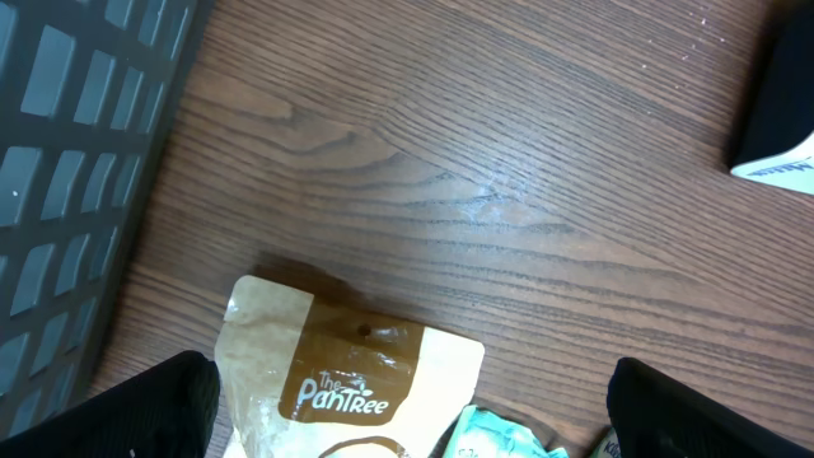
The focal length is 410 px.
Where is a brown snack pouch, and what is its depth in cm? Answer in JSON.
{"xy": [349, 381], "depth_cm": 22.7}
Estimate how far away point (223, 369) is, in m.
0.225
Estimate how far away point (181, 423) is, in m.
0.086
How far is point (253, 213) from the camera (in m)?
0.247
